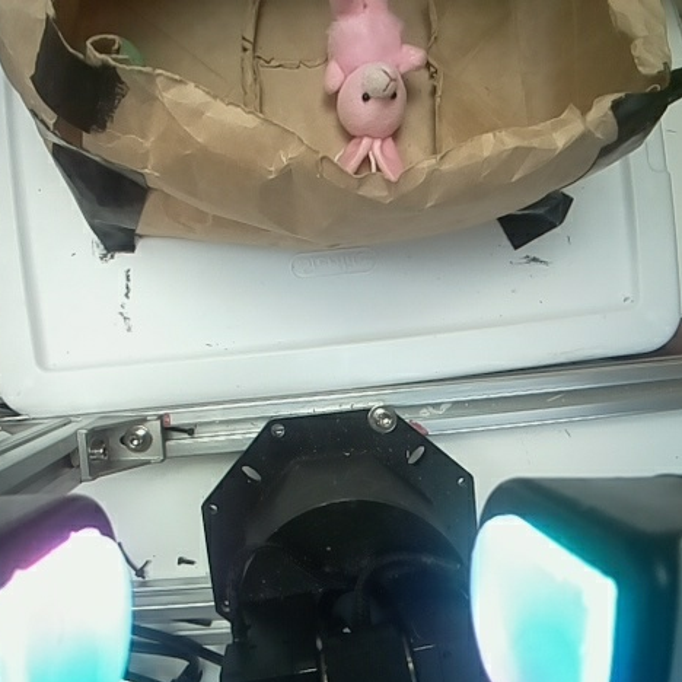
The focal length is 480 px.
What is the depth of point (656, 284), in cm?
28.7
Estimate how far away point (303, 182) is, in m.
0.165
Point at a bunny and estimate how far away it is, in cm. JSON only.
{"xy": [367, 54], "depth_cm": 24.7}
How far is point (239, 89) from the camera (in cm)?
27.5
